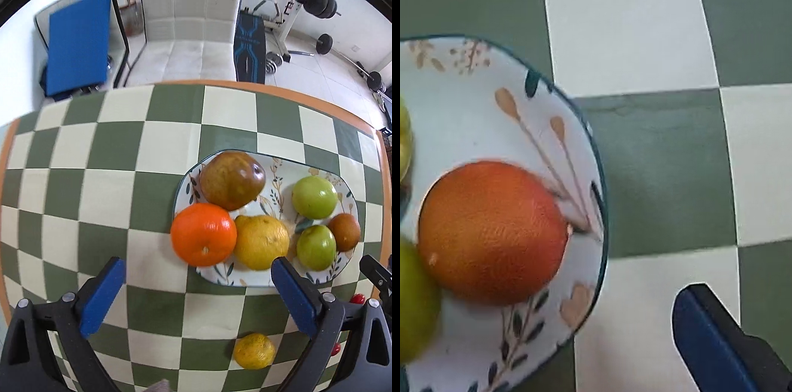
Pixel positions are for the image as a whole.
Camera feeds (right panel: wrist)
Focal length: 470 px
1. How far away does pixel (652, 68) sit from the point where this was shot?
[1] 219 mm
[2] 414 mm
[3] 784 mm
[1]
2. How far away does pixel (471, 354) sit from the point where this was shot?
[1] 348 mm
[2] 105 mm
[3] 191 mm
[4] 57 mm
[3]
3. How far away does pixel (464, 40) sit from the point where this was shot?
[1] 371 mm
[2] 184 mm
[2]
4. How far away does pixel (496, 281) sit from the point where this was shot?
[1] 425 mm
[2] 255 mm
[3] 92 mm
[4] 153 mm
[4]
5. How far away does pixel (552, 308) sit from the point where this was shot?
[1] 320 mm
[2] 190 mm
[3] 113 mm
[2]
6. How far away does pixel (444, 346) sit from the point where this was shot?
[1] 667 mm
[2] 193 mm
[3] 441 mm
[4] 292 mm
[2]
